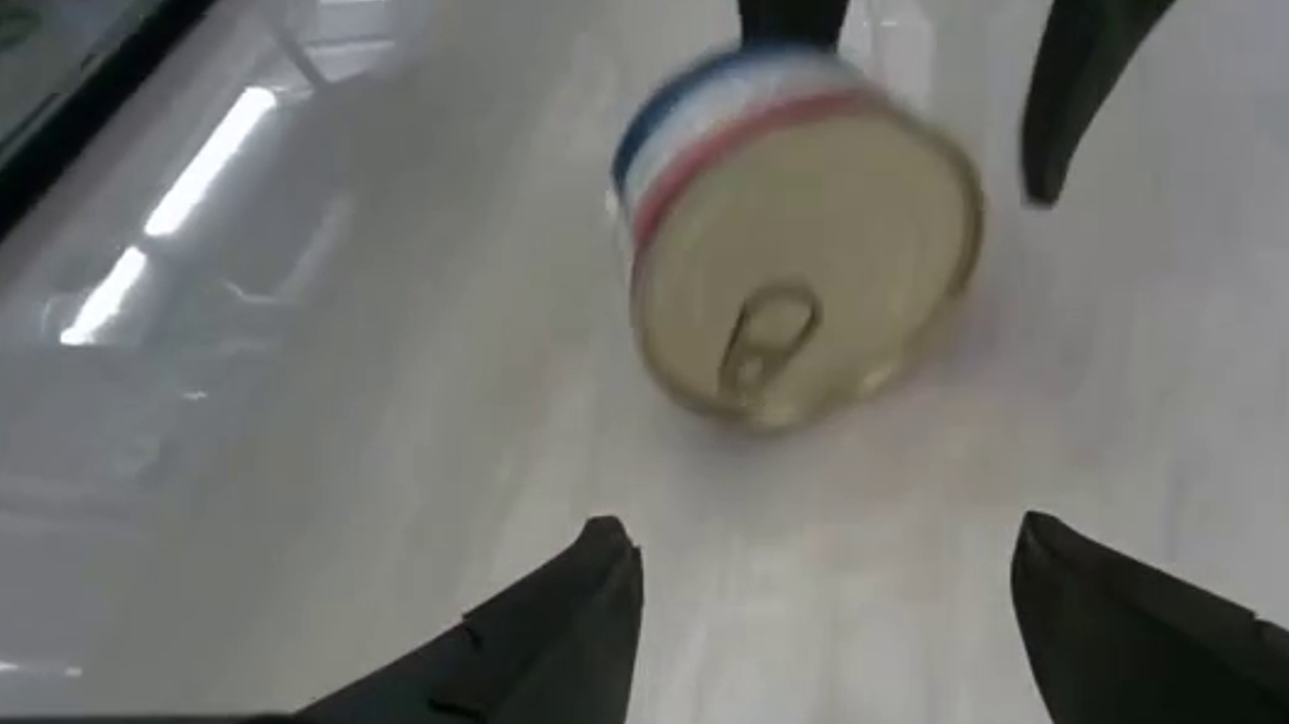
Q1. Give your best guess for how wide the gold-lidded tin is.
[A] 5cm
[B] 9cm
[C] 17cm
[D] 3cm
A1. [B]

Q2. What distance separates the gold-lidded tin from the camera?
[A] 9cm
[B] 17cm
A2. [B]

